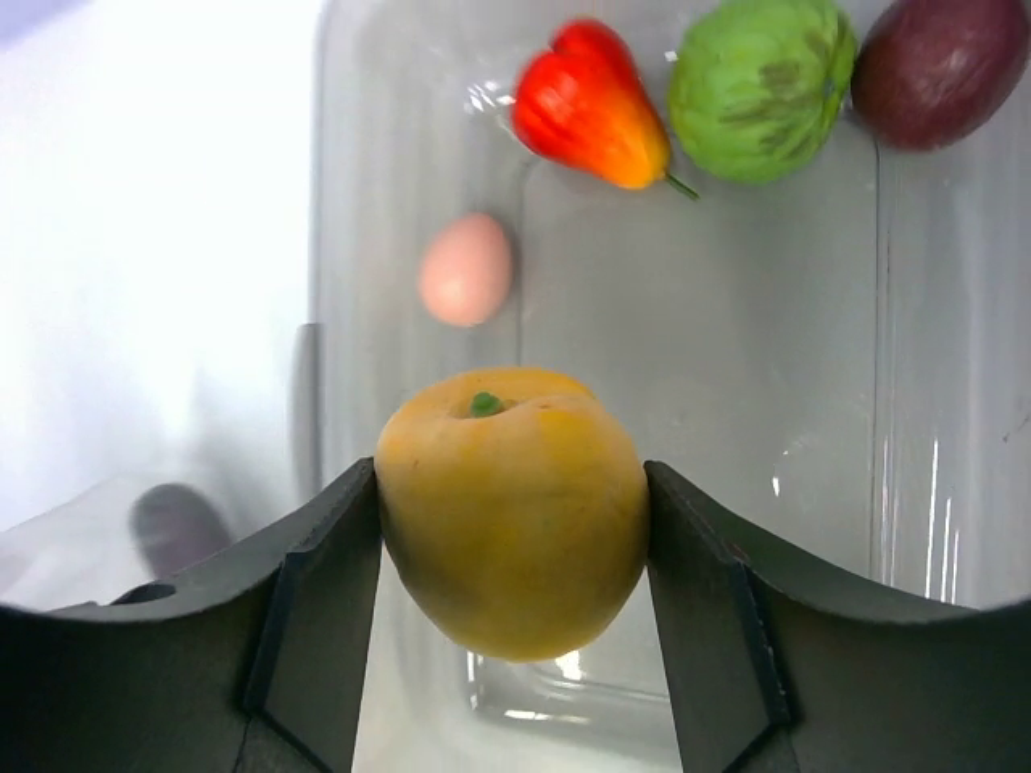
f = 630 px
> How far should the jaws open to grab the red fruit seen at (588, 108)?
5.8 centimetres
> How wide does the pink egg measure?
4.7 centimetres
> I need the width of the yellow fruit seen at (513, 508).
5.4 centimetres
> Estimate, in the real 3D scene, the distance from the yellow fruit seen at (513, 508) to the red fruit seen at (588, 108).
21.9 centimetres
> depth from camera for the bin
30.8 centimetres
